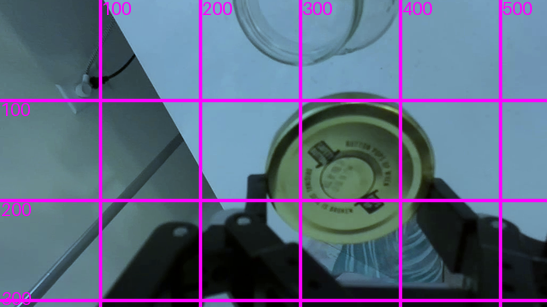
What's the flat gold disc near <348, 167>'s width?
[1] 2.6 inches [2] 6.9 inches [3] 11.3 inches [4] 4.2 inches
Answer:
1
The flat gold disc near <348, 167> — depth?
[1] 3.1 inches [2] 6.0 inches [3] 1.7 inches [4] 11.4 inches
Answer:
2
